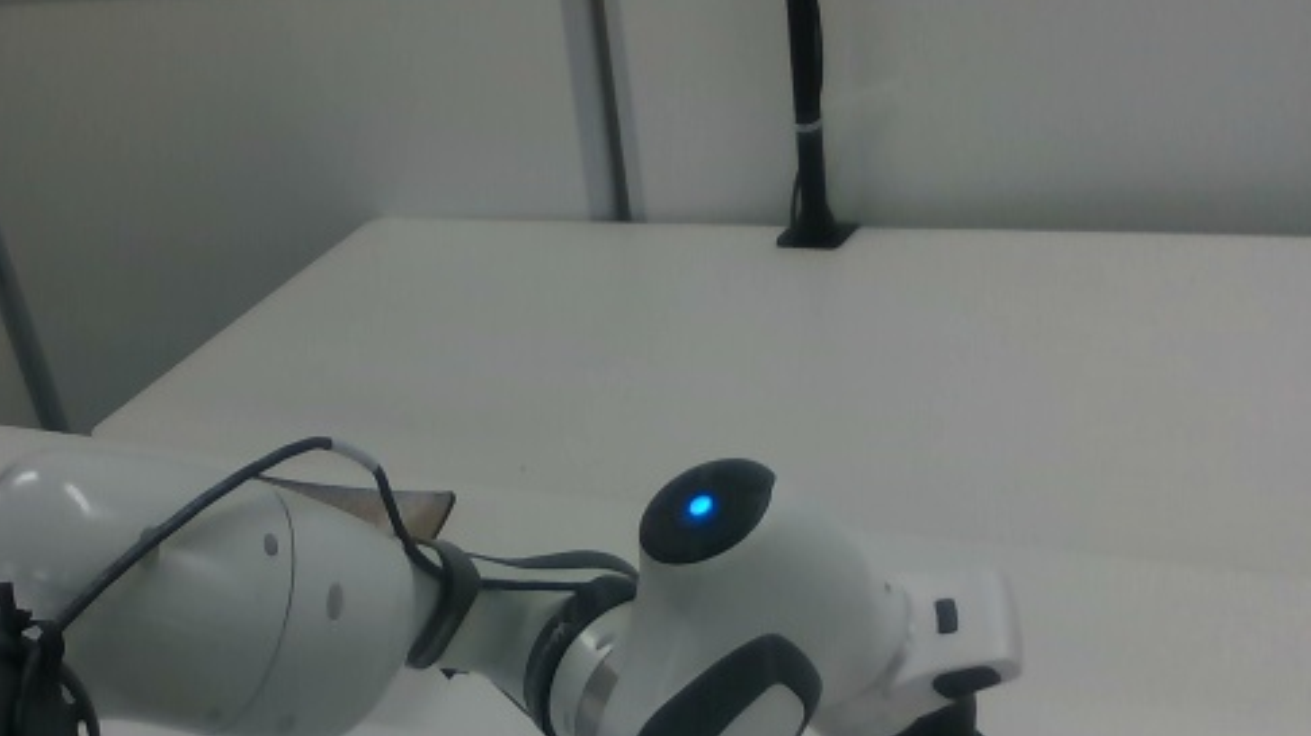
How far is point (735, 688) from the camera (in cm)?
77.6
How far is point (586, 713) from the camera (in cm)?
81.2
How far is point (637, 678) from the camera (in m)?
0.79
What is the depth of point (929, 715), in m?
0.87
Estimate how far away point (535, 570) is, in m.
0.87
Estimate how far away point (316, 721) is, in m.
0.67
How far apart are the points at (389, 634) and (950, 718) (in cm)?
36.4
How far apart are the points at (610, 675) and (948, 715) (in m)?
0.20
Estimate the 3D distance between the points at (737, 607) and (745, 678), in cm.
3.4
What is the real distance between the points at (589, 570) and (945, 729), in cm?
21.0
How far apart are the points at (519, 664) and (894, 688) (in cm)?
19.2
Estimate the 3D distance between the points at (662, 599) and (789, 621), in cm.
6.2
